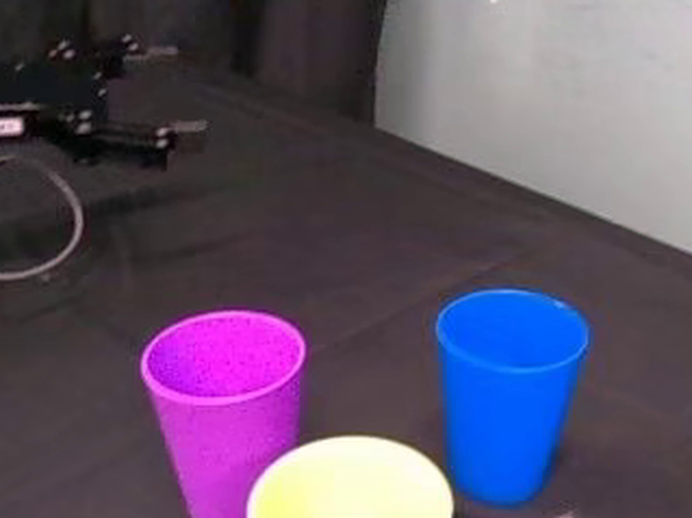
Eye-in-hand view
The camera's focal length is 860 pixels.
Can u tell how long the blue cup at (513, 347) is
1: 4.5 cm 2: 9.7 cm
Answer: 2
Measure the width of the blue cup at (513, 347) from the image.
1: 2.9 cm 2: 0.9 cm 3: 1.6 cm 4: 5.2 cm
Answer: 4
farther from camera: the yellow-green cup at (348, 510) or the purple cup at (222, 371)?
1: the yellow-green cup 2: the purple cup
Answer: 2
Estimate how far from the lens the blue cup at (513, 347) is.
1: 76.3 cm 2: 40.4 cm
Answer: 2
